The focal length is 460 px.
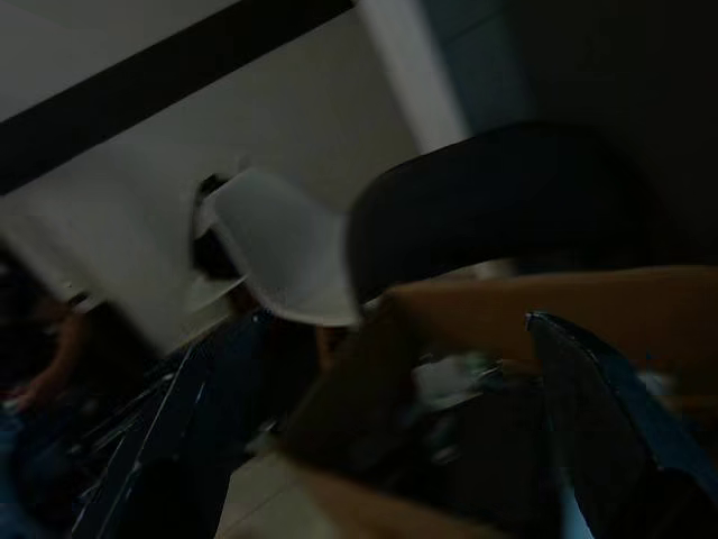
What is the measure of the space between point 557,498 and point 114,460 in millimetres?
368

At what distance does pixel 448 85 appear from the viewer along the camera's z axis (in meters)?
0.67

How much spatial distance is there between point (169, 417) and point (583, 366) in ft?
0.24

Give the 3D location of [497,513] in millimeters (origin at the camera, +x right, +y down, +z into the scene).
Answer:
(107, 193, 346)

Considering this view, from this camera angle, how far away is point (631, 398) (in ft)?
0.24

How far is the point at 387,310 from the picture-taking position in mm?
685

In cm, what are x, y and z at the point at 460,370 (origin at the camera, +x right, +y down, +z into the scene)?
(14.0, 14.7, 61.7)

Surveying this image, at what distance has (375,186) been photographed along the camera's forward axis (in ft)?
2.37

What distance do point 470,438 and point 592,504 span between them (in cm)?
38.0

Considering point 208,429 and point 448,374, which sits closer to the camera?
point 208,429

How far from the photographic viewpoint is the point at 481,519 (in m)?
0.35

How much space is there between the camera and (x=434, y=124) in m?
0.75

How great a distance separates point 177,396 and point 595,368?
0.07 m

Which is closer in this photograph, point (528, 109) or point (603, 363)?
point (603, 363)

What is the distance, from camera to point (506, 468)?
0.38 meters

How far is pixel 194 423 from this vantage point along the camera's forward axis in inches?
2.88

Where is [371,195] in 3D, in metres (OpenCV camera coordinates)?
(0.023, -0.104, 0.723)

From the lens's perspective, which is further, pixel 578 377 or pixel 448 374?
pixel 448 374

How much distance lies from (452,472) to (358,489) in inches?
3.41

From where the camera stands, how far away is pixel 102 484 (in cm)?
6.3
